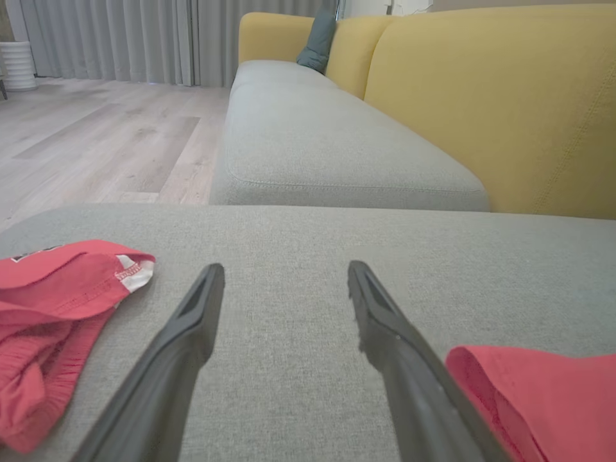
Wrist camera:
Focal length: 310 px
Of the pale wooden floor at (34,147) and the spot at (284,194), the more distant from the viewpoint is the pale wooden floor at (34,147).
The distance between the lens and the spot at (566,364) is 6.7 inches.
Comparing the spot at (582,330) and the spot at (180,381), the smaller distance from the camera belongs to the spot at (180,381).
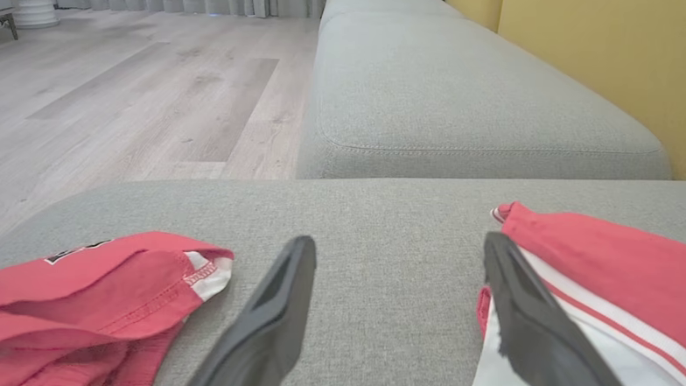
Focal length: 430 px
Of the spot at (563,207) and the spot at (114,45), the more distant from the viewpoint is the spot at (114,45).
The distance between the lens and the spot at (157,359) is 8.8 inches.
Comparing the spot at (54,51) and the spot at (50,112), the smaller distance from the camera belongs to the spot at (50,112).
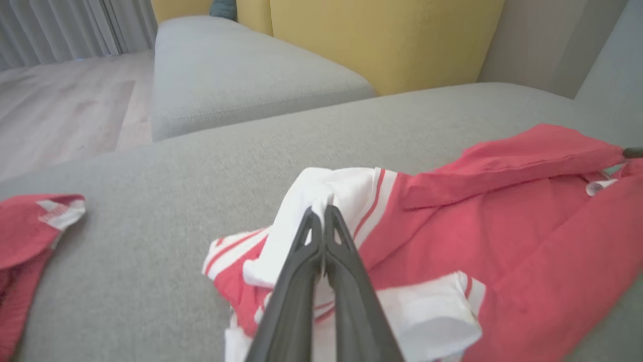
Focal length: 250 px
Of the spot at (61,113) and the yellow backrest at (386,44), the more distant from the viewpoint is the spot at (61,113).
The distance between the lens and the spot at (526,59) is 25.0 inches.
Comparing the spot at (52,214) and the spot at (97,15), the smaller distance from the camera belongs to the spot at (52,214).
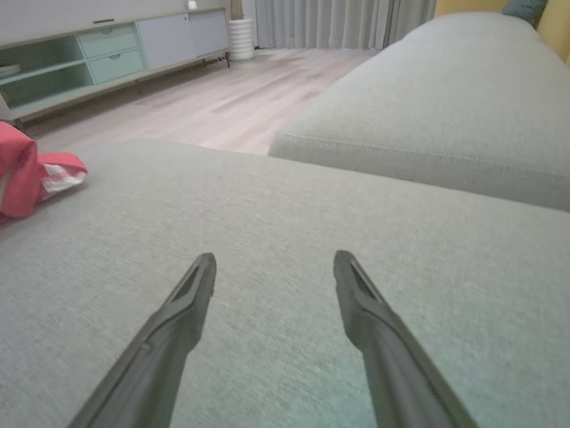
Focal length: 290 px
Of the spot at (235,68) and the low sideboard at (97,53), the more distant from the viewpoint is the spot at (235,68).
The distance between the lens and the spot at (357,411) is 4.7 inches.
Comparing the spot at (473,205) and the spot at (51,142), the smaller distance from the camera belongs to the spot at (473,205).
